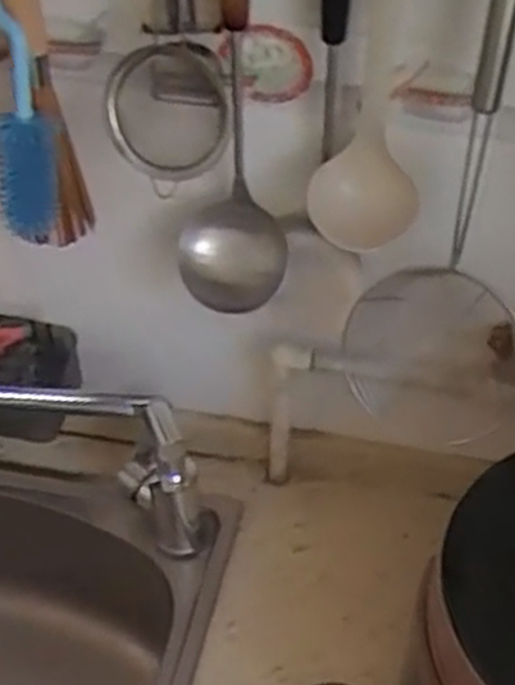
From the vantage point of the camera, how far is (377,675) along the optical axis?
2.764 ft

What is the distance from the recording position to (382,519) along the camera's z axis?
92.7 cm

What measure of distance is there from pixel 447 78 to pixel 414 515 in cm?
44.3

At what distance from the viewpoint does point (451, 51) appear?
2.197ft

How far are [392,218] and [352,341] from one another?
0.134 m

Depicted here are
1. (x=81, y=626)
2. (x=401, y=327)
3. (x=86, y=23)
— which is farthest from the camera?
(x=81, y=626)

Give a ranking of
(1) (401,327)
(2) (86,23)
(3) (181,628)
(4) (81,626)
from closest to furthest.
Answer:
1. (2) (86,23)
2. (1) (401,327)
3. (3) (181,628)
4. (4) (81,626)

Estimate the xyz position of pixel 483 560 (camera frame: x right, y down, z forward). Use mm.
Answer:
(211, 203, 842)

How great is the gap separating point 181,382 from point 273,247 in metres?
0.244

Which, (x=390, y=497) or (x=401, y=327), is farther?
(x=390, y=497)

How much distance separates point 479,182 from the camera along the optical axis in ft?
2.288

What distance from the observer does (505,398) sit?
33.47 inches

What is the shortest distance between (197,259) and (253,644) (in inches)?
14.35

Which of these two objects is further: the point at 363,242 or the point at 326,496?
the point at 326,496

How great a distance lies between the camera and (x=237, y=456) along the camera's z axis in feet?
3.301

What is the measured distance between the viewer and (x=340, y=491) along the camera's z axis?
3.118ft

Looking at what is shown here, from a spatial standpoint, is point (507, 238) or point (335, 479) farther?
point (335, 479)

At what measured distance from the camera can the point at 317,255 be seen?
0.773 m

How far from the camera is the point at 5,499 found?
38.31 inches

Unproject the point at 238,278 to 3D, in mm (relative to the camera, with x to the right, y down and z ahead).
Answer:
(-15, -53, 764)

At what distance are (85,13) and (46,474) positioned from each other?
48.9cm

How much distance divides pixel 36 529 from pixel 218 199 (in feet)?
1.397

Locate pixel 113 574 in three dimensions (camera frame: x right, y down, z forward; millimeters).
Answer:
(-151, 246, 987)
